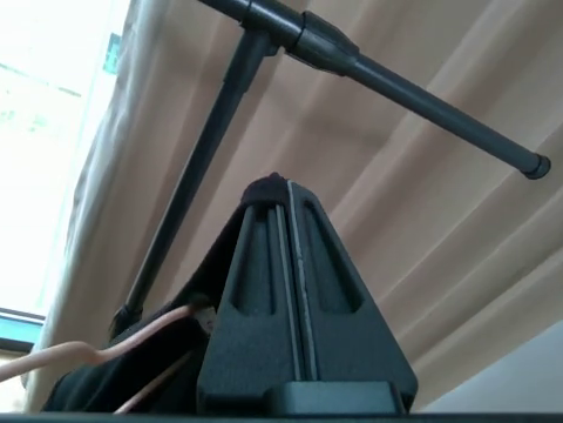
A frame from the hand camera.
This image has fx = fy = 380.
Depth of point column 252, row 60 from the viewer (cm)? Tell me briefly.
Somewhere near 27.8 cm.
Which of point column 323, row 31 and point column 32, row 335 is at the front, depth-wise? Tell me briefly.
Point column 323, row 31, I think.
camera to point column 8, row 297 distance pls
(Unit: cm) Tell me briefly.
Maybe 106.1 cm.
